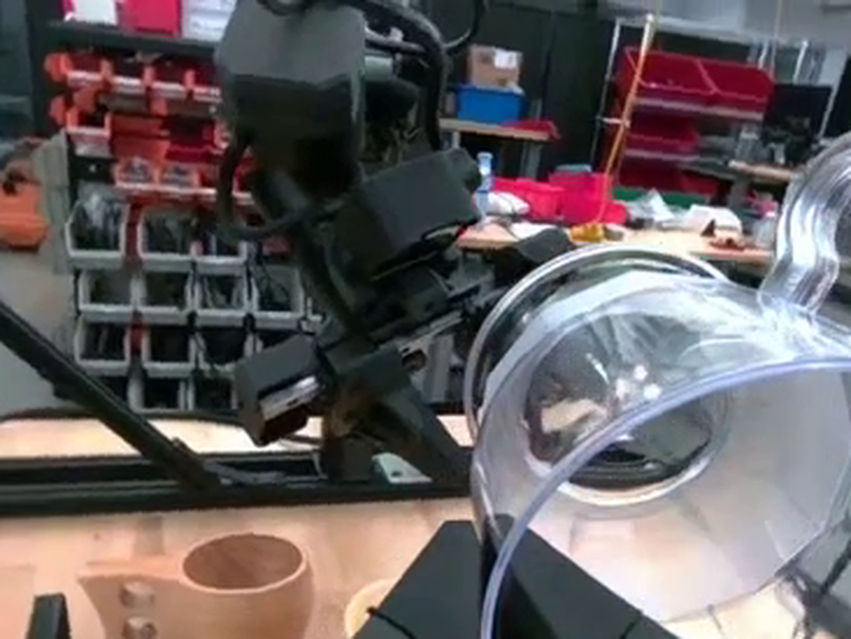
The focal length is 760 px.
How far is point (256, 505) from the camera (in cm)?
68.9
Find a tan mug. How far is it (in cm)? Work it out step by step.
Location: (212, 607)
Edge pixels: (105, 630), (313, 588)
Apparent span = sqrt((313 - 105)^2 + (630 - 588)^2) = 212 px
Actual span ≈ 14.1 cm
Depth = focal length * actual span / apparent span = 760 * 14.1 / 212 = 50.5 cm
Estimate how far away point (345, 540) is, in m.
0.66
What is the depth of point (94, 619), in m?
0.54
